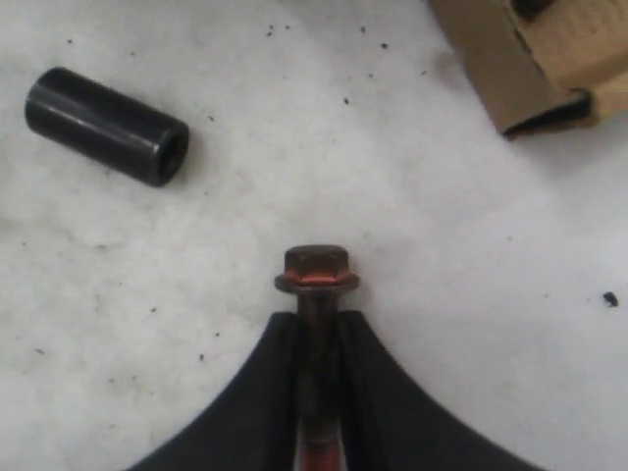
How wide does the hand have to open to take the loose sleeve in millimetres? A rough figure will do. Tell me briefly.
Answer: To grasp the loose sleeve, the gripper must open about 17 millimetres.
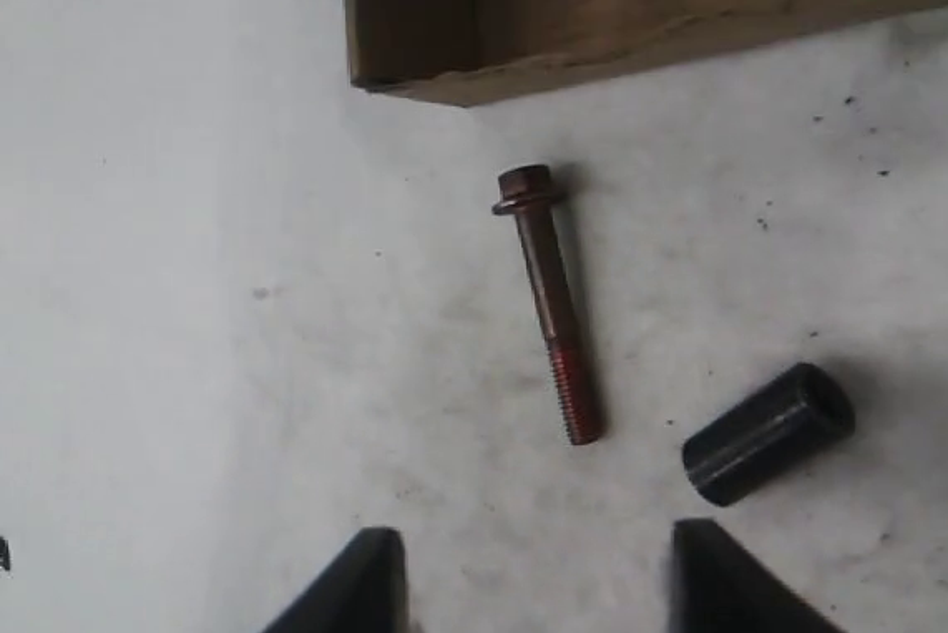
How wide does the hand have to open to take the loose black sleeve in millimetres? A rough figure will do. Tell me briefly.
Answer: To grasp the loose black sleeve, the gripper must open about 17 millimetres.
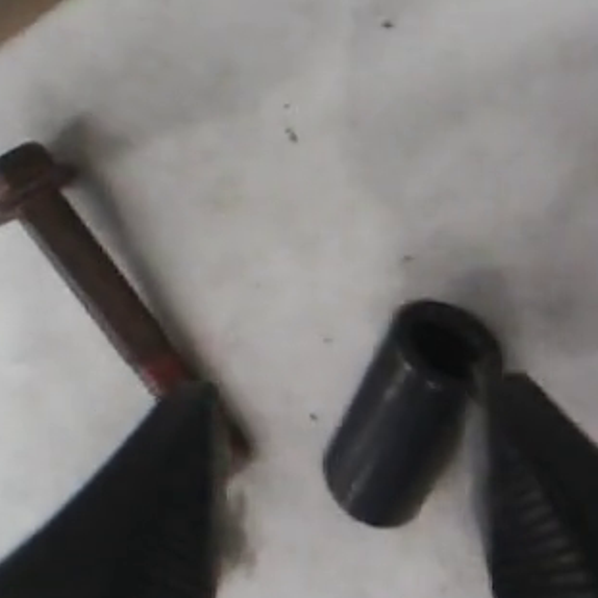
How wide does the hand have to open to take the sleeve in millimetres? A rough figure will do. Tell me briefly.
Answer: To grasp the sleeve, the gripper must open about 17 millimetres.
